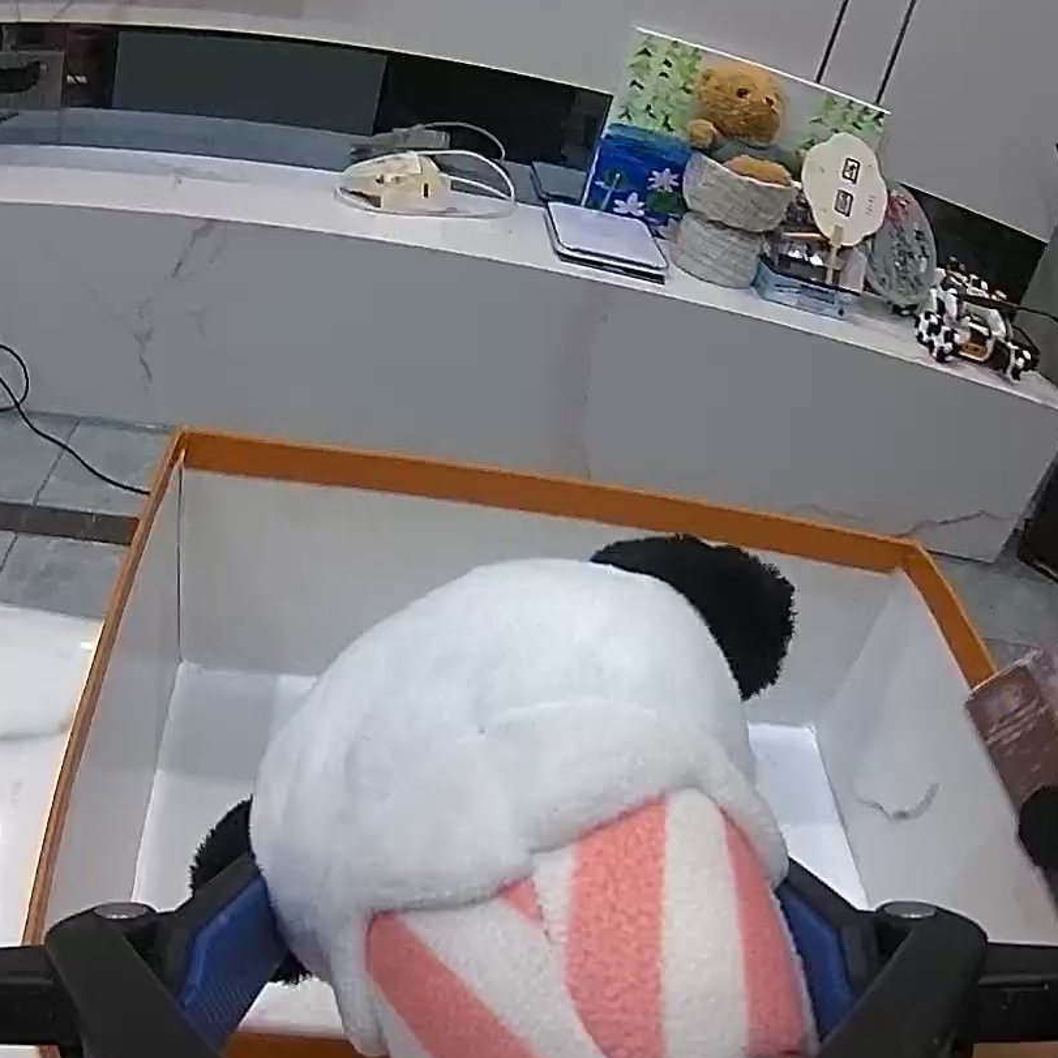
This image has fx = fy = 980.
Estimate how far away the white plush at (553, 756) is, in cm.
12.7
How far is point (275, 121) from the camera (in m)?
1.208
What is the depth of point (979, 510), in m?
1.394
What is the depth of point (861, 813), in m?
0.394
